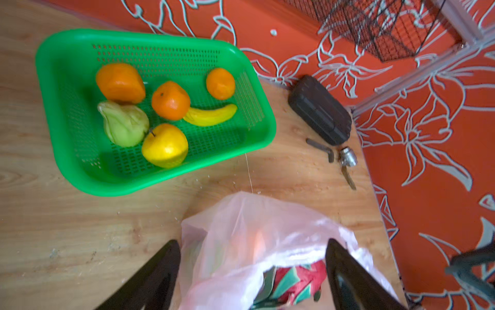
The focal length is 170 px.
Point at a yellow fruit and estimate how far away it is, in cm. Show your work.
Position in the image: (165, 146)
Edge pixels: (155, 165), (176, 127)
Apparent size = √((176 − 155)² + (165 − 127)²) = 43 px
Actual size ≈ 7.5 cm
Depth = focal length × actual size / apparent size = 170 × 7.5 / 43 = 29.7 cm
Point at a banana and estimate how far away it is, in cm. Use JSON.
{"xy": [211, 115], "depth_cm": 41.4}
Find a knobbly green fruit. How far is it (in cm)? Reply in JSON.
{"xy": [124, 124], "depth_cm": 29.6}
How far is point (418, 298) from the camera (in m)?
0.605
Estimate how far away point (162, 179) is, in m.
0.267
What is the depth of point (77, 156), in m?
0.241
